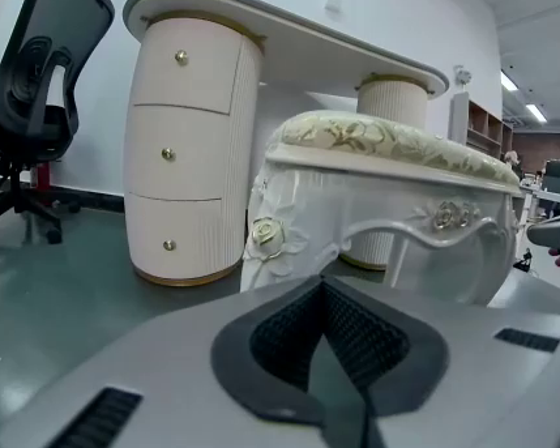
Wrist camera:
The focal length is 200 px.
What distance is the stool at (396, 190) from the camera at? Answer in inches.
5.6in
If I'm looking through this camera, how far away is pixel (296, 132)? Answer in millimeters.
124mm
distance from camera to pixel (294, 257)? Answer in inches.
5.6in
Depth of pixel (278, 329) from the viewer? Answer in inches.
3.3in
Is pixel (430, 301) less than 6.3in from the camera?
Yes
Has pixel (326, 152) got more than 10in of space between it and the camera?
No
